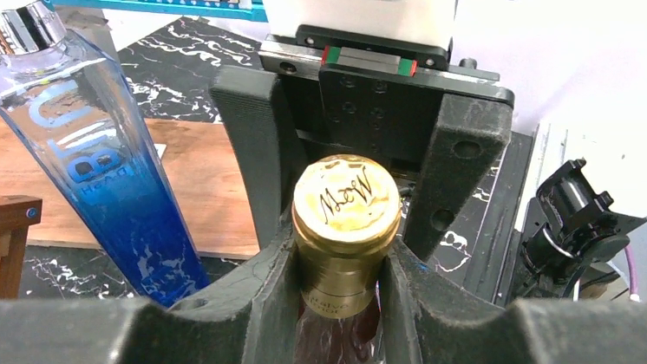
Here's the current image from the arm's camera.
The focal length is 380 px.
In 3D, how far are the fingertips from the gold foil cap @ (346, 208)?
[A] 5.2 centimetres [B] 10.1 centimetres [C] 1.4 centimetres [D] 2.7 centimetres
[A] 5.2 centimetres
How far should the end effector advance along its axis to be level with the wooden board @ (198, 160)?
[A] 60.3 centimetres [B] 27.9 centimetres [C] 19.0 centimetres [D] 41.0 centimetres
[B] 27.9 centimetres
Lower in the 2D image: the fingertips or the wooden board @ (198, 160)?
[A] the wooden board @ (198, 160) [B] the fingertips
[B] the fingertips
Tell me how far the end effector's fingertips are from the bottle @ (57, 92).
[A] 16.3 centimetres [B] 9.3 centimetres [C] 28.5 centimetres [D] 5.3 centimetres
[A] 16.3 centimetres
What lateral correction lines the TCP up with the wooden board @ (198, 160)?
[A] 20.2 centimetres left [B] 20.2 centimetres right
[A] 20.2 centimetres left
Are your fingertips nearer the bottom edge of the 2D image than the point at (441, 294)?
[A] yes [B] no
[B] no
